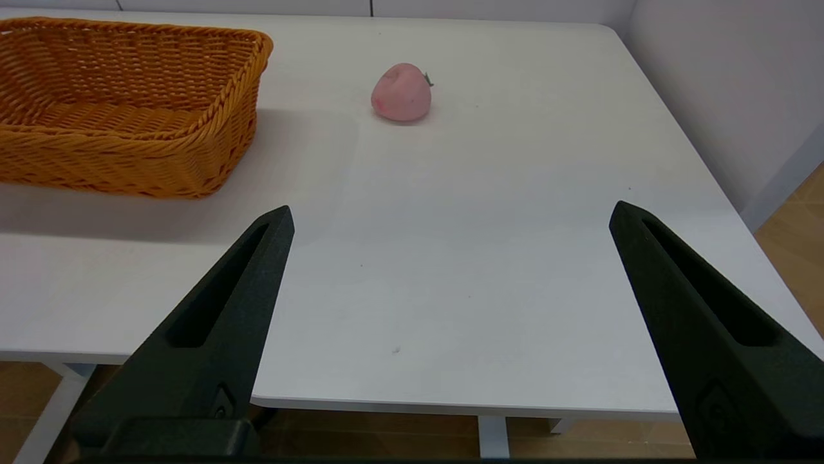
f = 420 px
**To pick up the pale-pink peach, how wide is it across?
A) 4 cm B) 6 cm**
B

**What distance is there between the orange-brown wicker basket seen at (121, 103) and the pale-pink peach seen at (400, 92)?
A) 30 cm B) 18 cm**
A

